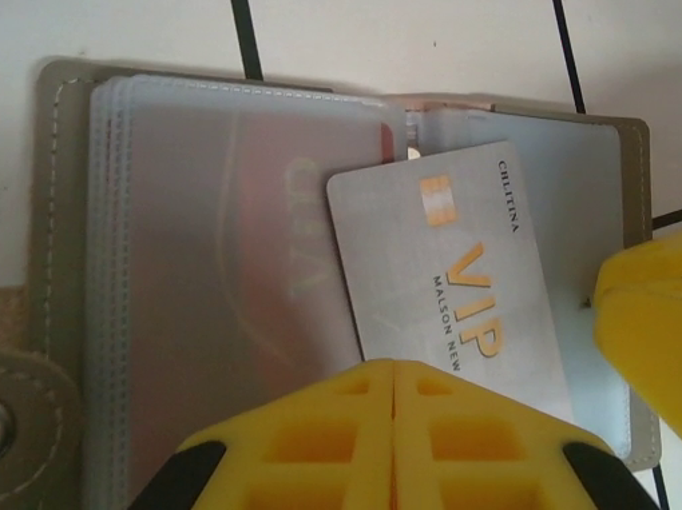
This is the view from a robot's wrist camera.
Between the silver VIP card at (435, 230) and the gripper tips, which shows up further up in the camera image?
the silver VIP card at (435, 230)
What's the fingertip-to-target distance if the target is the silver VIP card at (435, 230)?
3.9 cm
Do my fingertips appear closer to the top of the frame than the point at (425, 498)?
yes
